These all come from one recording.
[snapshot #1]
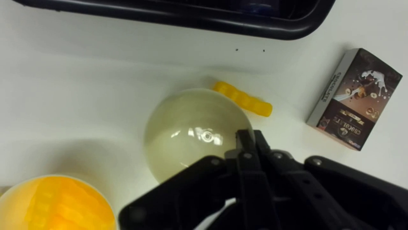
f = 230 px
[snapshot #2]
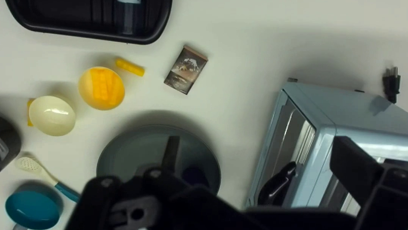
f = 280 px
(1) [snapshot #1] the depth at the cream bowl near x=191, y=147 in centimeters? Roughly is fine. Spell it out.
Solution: Eighteen centimetres.
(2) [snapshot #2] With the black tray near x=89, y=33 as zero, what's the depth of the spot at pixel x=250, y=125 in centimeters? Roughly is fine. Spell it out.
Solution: Eleven centimetres.
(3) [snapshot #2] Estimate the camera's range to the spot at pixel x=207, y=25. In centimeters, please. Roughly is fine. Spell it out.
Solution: Forty-seven centimetres.
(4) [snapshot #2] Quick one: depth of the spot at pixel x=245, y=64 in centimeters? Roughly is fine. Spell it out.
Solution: Fifty centimetres.
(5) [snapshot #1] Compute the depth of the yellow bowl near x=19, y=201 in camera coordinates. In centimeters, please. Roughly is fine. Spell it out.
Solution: Sixteen centimetres.
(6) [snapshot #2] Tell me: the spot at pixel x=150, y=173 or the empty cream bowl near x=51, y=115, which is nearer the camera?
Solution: The spot at pixel x=150, y=173.
